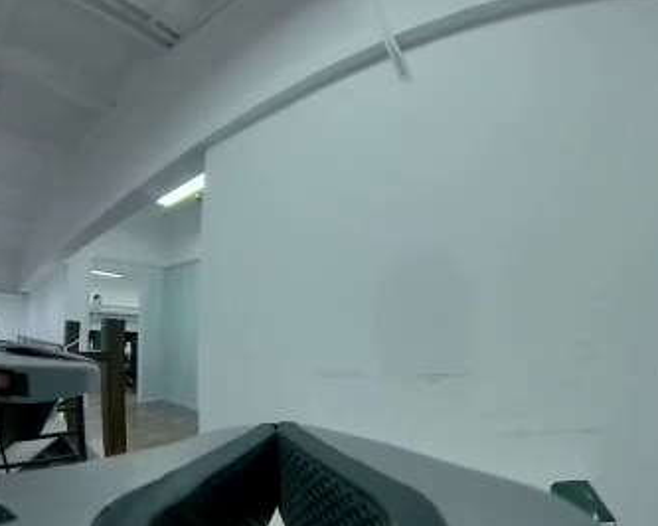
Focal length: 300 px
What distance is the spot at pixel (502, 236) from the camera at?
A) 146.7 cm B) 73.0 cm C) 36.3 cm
B
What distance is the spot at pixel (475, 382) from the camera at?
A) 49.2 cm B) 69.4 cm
B
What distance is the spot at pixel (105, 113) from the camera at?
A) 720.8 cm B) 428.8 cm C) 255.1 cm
C
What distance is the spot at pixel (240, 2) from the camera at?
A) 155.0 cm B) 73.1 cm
A
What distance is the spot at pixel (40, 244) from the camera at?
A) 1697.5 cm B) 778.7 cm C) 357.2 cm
C
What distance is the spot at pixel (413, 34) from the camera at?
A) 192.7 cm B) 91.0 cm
B
